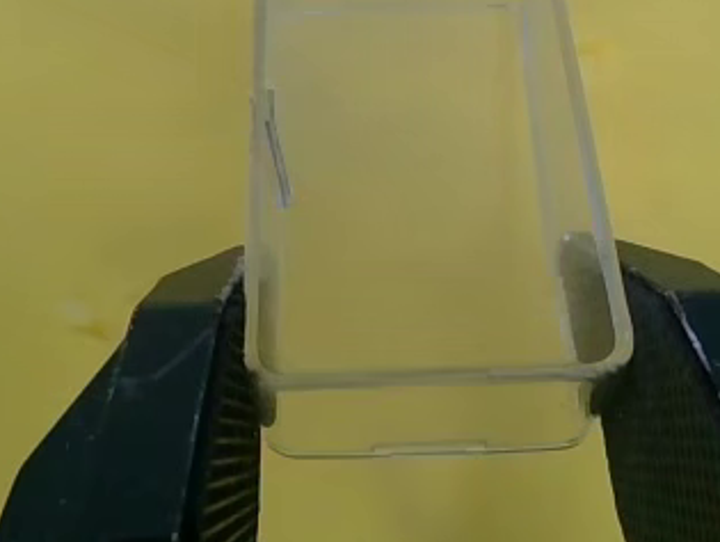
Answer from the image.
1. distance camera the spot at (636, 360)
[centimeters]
8.1 centimeters.
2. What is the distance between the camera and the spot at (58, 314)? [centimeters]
15.3 centimeters.
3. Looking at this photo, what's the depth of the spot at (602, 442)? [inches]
3.6 inches.
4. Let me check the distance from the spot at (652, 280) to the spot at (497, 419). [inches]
0.8 inches.
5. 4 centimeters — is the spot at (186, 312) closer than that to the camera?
No.
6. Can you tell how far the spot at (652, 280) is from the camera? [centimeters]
8.0 centimeters.
